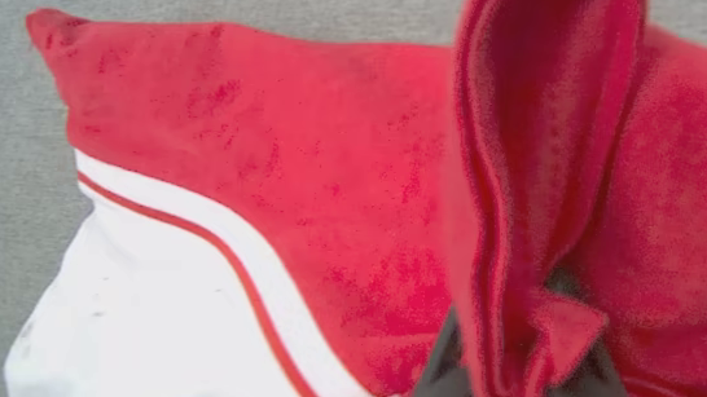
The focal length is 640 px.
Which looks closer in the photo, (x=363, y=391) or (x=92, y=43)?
(x=363, y=391)

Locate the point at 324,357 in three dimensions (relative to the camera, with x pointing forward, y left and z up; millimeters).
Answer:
(163, 7, -40)

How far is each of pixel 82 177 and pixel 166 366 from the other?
83 mm

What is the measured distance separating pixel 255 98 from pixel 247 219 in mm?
38

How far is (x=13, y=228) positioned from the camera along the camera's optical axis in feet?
1.014

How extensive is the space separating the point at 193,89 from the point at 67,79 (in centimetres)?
5.1

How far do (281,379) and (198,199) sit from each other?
0.071m

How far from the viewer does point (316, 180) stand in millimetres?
190

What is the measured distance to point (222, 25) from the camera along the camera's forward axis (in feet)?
0.743

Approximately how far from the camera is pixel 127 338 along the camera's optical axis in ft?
0.715

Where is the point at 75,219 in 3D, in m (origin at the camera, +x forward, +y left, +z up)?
(0.283, 0.108, -0.009)

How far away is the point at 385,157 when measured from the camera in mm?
179

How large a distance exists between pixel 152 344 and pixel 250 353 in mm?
42

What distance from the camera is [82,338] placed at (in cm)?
22.9

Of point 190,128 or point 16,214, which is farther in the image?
point 16,214

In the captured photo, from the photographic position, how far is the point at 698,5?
0.152 meters

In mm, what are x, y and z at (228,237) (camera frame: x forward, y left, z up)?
(205, 36, -12)

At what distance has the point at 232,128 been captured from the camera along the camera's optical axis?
212 millimetres

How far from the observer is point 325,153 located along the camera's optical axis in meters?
0.191

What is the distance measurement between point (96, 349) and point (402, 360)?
0.117 m

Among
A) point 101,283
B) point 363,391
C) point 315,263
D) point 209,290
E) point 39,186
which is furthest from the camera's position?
point 39,186

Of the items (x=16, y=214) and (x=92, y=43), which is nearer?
(x=92, y=43)

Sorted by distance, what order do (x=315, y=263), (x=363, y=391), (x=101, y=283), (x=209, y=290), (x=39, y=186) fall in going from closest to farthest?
(x=363, y=391) < (x=315, y=263) < (x=209, y=290) < (x=101, y=283) < (x=39, y=186)
